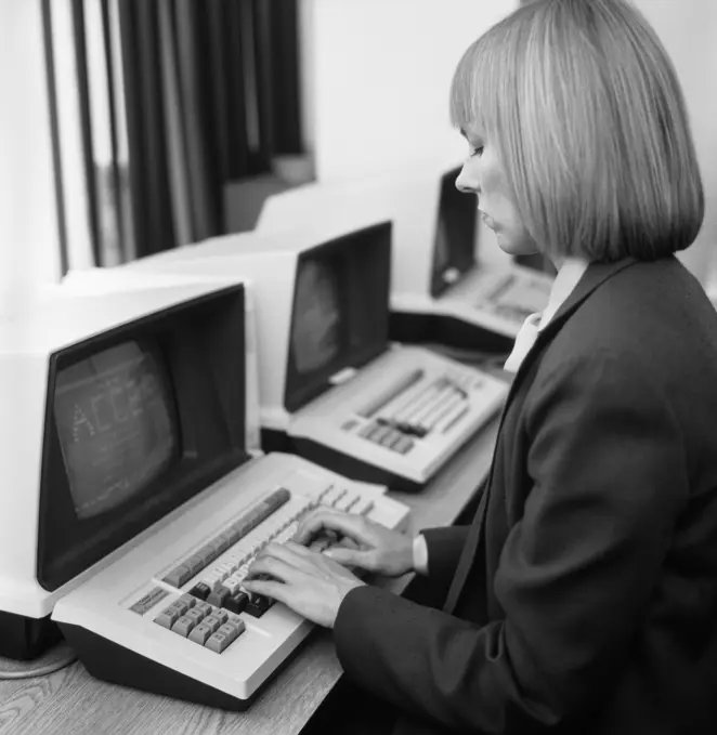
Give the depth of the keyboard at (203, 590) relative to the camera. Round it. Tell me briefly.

Roughly 1.5m from the viewpoint.

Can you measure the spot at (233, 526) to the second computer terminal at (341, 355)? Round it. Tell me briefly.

My estimate is 0.6m.

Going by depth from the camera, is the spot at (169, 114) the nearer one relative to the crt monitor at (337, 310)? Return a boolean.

false

